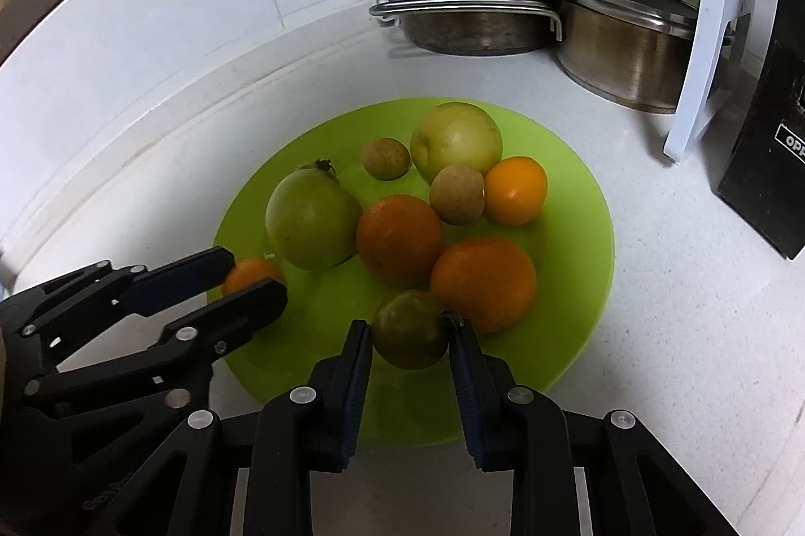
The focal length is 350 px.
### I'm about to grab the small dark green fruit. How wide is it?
2.5 cm

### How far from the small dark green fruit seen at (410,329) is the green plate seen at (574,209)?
10.9 cm

